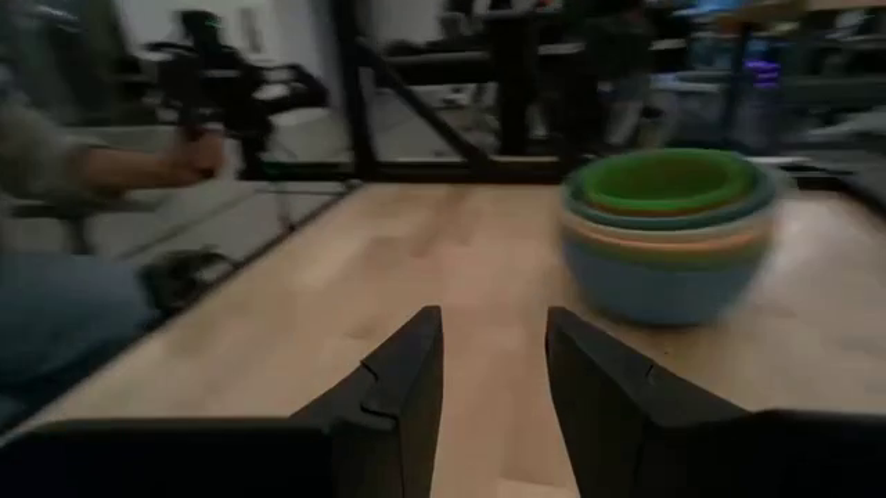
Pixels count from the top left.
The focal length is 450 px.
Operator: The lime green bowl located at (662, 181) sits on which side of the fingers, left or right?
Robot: Right!
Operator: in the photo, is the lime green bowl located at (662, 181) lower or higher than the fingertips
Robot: Higher.
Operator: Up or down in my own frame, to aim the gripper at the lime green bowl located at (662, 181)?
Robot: Down.
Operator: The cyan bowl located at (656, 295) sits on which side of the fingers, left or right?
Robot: Right!
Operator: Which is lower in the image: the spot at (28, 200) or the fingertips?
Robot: The fingertips.
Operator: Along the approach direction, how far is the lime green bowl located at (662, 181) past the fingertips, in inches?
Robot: Approximately 12.3 inches.
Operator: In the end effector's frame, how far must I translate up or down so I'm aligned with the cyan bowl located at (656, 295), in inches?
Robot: 3.8 inches down.
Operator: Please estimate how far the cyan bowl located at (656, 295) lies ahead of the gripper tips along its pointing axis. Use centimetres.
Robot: 21.2 centimetres.
